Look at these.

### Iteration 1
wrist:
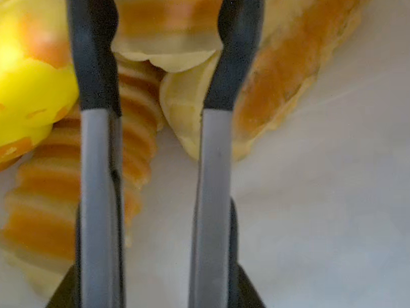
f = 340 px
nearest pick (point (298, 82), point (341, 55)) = point (298, 82)

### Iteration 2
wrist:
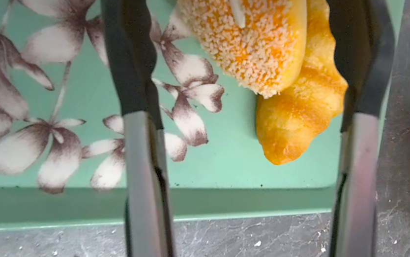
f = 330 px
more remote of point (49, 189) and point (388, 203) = point (388, 203)
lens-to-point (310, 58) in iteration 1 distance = 7.2 inches

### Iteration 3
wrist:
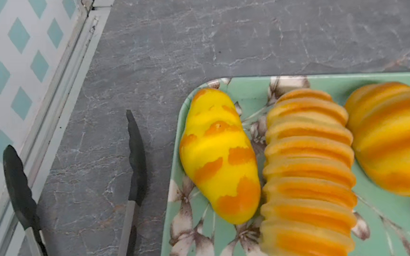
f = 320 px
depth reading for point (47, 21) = 17.1 inches
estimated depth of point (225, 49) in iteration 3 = 14.8 inches
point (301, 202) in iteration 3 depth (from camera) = 8.9 inches
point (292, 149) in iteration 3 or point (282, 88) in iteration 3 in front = point (292, 149) in iteration 3
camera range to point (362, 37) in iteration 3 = 14.4 inches
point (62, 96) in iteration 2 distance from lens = 6.4 inches
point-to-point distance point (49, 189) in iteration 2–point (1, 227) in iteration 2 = 1.0 inches
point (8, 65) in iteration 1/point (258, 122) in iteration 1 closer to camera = point (8, 65) in iteration 1
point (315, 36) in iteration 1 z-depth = 7.1 inches
